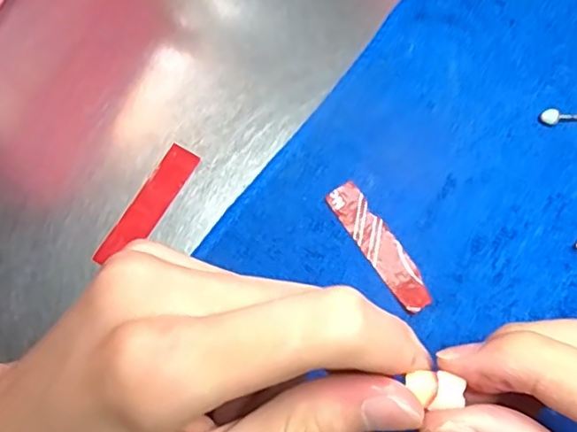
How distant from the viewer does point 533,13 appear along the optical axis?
0.915 ft

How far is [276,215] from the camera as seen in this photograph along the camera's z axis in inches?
9.61

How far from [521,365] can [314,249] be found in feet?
0.365

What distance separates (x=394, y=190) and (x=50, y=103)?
20.1 cm

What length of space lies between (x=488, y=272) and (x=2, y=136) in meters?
0.245

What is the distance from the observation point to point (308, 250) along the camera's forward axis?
24.1cm

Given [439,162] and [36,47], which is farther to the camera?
[36,47]

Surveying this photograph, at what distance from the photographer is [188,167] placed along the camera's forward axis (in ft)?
0.823

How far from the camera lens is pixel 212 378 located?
131mm

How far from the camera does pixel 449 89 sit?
0.264 m

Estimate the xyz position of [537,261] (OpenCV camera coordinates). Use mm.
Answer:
(102, 19, 242)

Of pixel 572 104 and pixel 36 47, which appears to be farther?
pixel 36 47

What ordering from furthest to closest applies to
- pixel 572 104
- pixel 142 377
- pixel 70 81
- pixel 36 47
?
pixel 70 81, pixel 36 47, pixel 572 104, pixel 142 377

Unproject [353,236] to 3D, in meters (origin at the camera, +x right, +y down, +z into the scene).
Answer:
(0.027, 0.009, 0.243)

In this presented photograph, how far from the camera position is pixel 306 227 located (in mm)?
244

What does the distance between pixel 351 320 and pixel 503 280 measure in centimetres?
13.1

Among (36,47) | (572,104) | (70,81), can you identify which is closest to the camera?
(572,104)

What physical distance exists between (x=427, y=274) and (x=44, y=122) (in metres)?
0.227

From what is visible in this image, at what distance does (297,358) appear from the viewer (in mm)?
130

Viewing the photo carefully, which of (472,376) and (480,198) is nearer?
(472,376)

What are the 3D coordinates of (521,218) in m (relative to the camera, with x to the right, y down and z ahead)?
(0.097, 0.001, 0.247)

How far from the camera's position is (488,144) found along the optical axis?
0.843 ft

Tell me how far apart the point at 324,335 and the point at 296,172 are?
5.09 inches
